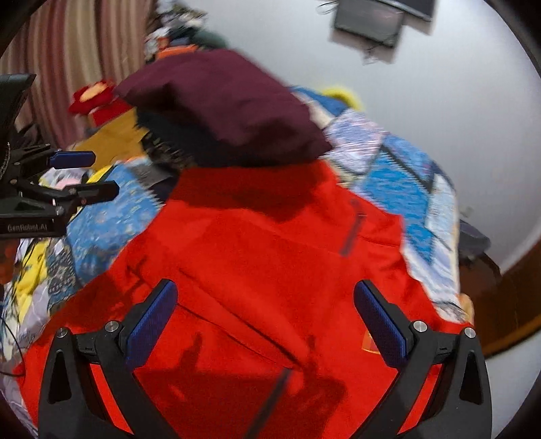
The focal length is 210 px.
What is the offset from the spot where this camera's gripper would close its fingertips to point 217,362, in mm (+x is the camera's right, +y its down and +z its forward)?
(-46, 97, 36)

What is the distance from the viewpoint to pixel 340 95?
3.608 feet

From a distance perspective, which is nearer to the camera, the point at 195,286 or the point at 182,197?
the point at 195,286

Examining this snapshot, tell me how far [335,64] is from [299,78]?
0.926ft

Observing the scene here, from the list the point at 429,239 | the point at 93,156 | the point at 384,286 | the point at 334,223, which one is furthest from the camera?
the point at 429,239

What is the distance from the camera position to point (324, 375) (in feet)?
0.55

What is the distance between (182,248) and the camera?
24.9cm

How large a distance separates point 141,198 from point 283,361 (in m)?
0.33

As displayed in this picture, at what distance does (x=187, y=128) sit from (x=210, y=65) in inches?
4.60

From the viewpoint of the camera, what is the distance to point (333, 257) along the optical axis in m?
0.27

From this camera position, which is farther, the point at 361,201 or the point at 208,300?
the point at 361,201

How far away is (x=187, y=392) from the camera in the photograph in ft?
0.44

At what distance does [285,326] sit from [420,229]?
419 mm

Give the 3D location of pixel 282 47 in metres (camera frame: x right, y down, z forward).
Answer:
(0.129, -1.192, 1.033)

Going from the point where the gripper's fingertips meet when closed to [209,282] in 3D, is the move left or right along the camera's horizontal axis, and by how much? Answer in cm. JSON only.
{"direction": "left", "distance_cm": 6.3}

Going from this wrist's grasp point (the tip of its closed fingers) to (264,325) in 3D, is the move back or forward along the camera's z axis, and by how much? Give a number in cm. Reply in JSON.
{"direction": "forward", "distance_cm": 7.2}

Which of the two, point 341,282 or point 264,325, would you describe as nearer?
point 264,325

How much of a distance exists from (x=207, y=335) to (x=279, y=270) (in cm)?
11.4

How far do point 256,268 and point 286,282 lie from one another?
4.0 centimetres

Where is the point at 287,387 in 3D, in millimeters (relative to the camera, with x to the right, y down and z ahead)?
(23, 159, 155)

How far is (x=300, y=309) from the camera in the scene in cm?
21.9

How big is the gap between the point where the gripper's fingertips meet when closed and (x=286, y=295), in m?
0.11

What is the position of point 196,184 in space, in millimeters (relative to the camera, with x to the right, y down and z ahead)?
(-106, -63, 316)

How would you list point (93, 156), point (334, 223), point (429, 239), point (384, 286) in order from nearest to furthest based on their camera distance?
point (93, 156), point (384, 286), point (334, 223), point (429, 239)

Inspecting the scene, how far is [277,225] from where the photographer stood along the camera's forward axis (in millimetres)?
295

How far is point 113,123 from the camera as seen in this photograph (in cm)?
59.2

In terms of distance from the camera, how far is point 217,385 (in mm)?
147
